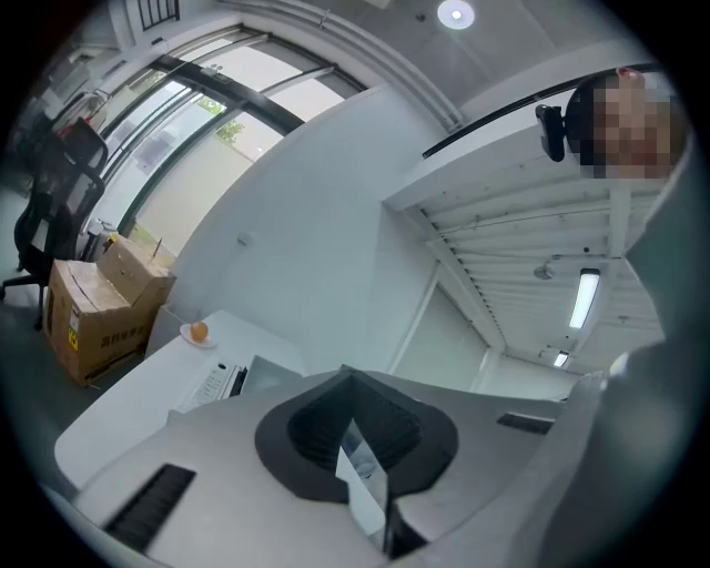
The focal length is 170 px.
Question: Can you tell if point (330, 132) is closer to the camera than the stove at (227, 383)?
Answer: no

Question: Need depth of point (437, 137) from the camera. Report lengths in m.
Answer: 2.25

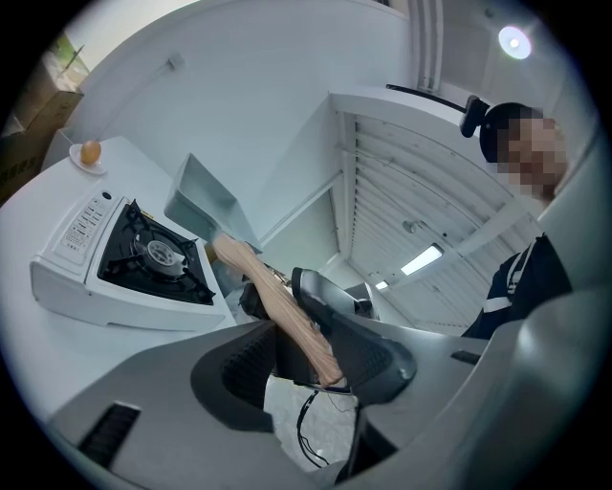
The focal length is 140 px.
Question: Can you tell if point (286, 126) is closer to the camera than point (342, 207)?
Answer: yes

Question: Need depth of point (316, 194) from the camera. Report lengths in m.
Answer: 2.04

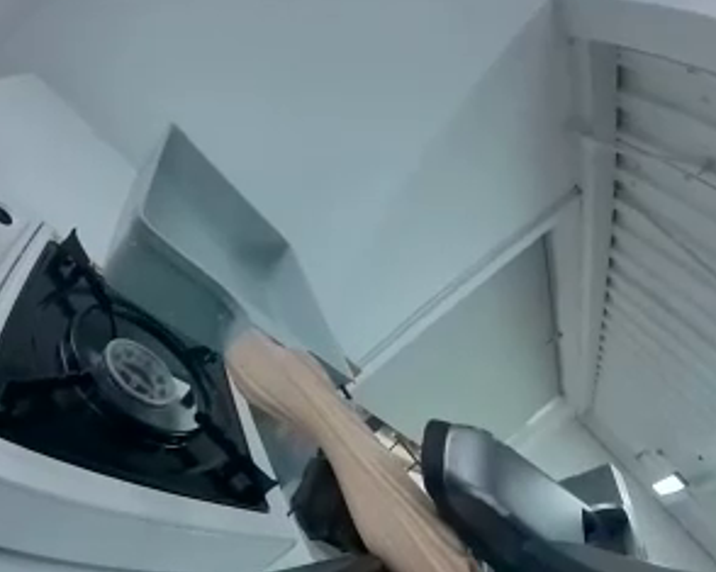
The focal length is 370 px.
Question: Can you tell if point (334, 305) is closer to the camera than point (317, 110)?
Answer: no

Question: Need depth of point (510, 424) from the camera. Report lengths in m.
Answer: 4.22

